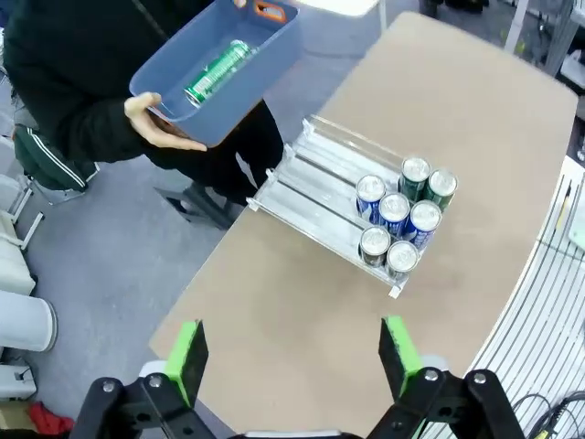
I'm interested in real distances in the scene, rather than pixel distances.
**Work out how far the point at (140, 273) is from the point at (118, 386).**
192.8 cm.

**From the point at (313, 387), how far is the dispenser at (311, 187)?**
42.6 cm.

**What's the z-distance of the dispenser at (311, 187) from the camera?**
72.6 cm.

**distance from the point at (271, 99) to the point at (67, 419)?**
257.6 cm.

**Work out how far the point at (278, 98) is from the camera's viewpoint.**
198.0 cm.

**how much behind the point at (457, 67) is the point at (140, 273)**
106.4 cm.

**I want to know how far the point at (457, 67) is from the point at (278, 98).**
140.3 cm.

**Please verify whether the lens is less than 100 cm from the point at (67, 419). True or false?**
False.

